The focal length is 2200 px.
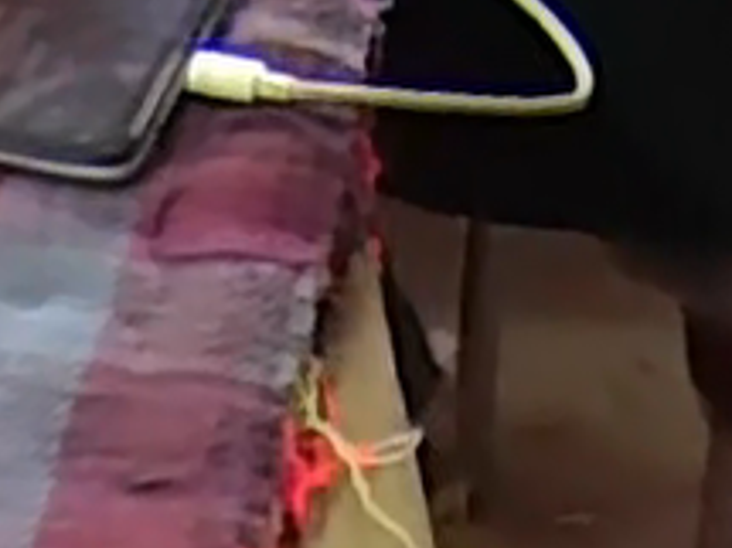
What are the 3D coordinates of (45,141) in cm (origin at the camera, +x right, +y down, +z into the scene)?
(-6.7, -2.8, 45.9)

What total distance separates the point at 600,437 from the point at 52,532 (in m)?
1.05

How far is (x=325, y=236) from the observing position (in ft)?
1.46

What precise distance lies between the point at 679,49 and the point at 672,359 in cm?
79.8

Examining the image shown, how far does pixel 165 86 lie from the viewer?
1.538ft

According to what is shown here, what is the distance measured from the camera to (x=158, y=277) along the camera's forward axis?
436mm

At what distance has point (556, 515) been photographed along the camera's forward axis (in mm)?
1366

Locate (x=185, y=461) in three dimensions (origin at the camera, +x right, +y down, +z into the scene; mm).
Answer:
(-33, 34, 404)

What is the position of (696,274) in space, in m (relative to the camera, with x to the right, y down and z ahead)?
(0.131, 0.000, 0.873)

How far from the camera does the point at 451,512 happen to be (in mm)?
1280

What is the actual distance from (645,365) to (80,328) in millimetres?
1055

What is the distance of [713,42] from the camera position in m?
0.68

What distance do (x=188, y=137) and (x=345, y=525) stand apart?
9.9 centimetres

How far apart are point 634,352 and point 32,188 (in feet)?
3.40

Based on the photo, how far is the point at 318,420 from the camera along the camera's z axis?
1.380ft

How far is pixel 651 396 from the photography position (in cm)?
144.2

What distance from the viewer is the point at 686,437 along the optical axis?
4.662 feet
